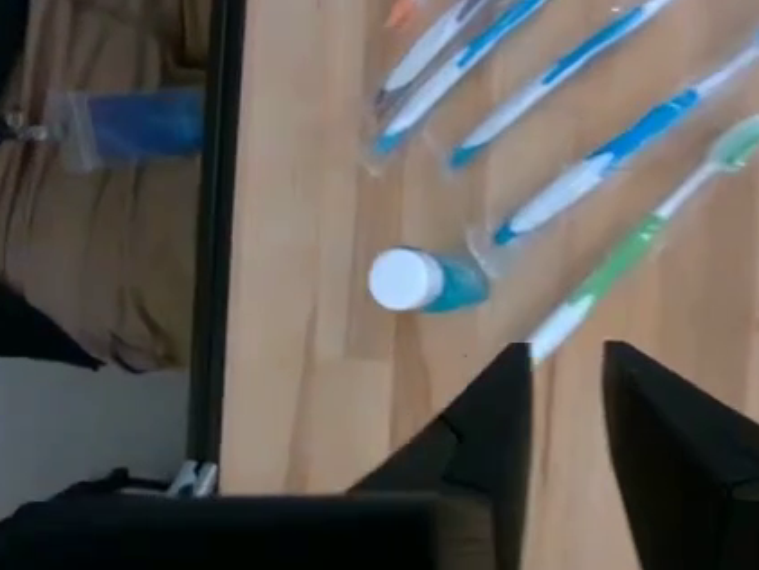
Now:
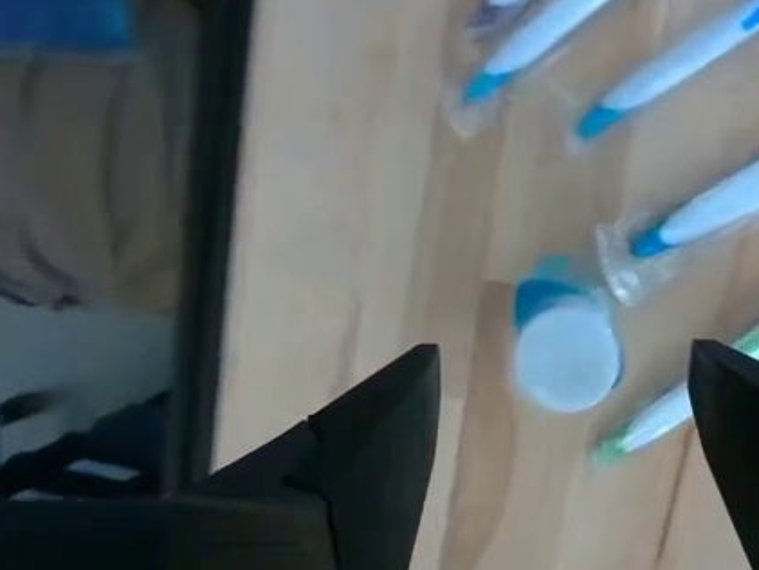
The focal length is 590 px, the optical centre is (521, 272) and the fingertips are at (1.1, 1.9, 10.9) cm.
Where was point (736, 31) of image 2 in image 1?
[540, 86]
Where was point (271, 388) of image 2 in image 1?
[259, 381]
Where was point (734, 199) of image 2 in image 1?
[557, 197]
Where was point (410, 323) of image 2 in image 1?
[352, 311]
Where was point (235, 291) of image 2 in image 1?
[236, 300]
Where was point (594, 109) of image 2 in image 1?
[459, 148]
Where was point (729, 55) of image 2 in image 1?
[540, 102]
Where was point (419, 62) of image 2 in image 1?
[343, 131]
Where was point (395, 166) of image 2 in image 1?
[333, 201]
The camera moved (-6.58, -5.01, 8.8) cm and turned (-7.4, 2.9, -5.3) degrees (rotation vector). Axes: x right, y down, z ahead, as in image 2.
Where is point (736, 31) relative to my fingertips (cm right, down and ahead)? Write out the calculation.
In image 1: (540, 86)
Lens distortion: small
Corrected for the turn = (540, 86) rotated by (7.4, -2.9, 5.3) degrees = (532, 0)
Parallax in x = 532 - 736 = -204 px
Pixels from centre = 532 - 521 = 11 px
Depth = (focal length * move right - pixels from centre * move ahead) / parallax = (590 * (-6.58) - 11 * 8.8) / (-204) = (-3882.2 - 96.8) / (-204) = -3979 / (-204) = 19.5 cm
Right of the camera = (x - centre x) * depth / focal length = (736 - 521) * 19.5 / 590 = 7.1 cm
Down from the camera = (y - centre y) * depth / focal length = (31 - 272) * 19.5 / 590 = -8.0 cm
Offset = (right, down, depth) - fingertips = (7.1, -8.0, 19.5) - (1.1, 1.9, 10.9) = (6.0, -9.9, 8.6) cm
Is that point where the fingertips would close? no
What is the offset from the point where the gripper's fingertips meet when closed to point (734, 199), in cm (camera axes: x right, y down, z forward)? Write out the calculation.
In image 1: (557, 197)
Lens distortion: small
Corrected for the turn = (557, 197) rotated by (7.4, -2.9, 5.3) degrees = (538, 121)
Parallax in x = 538 - 734 = -196 px
Pixels from centre = 538 - 521 = 17 px
Depth = (focal length * move right - pixels from centre * move ahead) / parallax = (590 * (-6.58) - 17 * 8.8) / (-196) = (-3882.2 - 149.6) / (-196) = -4031.8 / (-196) = 20.6 cm
Right of the camera = (x - centre x) * depth / focal length = (734 - 521) * 20.6 / 590 = 7.4 cm
Down from the camera = (y - centre y) * depth / focal length = (199 - 272) * 20.6 / 590 = -2.5 cm
Offset = (right, down, depth) - fingertips = (7.4, -2.5, 20.6) - (1.1, 1.9, 10.9) = (6.3, -4.4, 9.7) cm
Is that point where the fingertips would close? no
